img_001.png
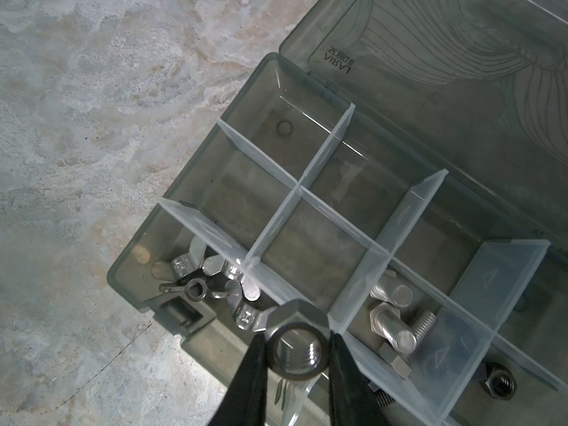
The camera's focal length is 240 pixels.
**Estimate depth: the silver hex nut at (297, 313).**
Looks like 0.088 metres.

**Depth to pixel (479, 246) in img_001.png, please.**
The depth is 0.194 metres.

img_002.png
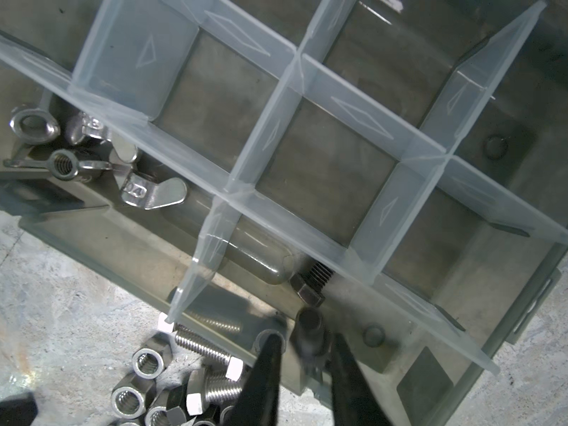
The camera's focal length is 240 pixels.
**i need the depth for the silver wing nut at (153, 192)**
Close to 0.149 metres.

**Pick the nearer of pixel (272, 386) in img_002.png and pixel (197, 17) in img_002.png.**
That would be pixel (272, 386) in img_002.png.

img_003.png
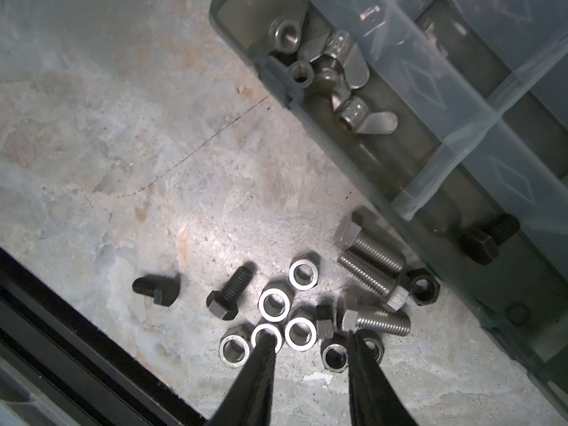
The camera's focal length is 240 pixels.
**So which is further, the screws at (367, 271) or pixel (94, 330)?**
Pixel (94, 330).

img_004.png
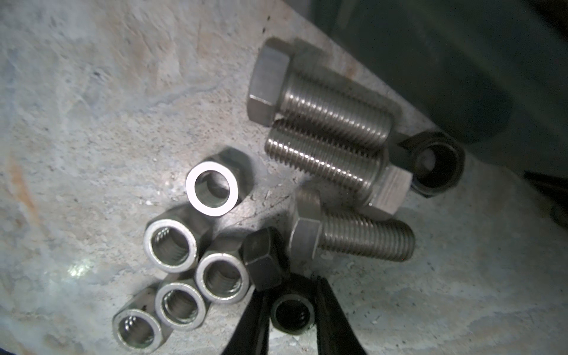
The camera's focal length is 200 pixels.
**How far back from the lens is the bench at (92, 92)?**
0.085 metres, roughly.

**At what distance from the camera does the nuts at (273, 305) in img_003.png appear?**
About 0.183 metres from the camera.

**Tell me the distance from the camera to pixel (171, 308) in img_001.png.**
I'd say 0.179 metres.

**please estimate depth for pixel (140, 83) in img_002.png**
Approximately 0.131 metres.

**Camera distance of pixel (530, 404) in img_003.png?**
Its depth is about 0.158 metres.

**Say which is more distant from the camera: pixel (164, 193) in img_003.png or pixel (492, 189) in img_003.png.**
Pixel (164, 193) in img_003.png, I'd say.

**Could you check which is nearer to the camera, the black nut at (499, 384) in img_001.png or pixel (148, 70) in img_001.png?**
The black nut at (499, 384) in img_001.png, I think.

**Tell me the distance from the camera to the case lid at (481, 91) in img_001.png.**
I'd say 0.207 metres.

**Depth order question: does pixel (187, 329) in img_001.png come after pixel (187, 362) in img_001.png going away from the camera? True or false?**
False

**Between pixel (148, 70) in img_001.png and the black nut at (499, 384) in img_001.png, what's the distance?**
About 0.396 metres, straight-line.

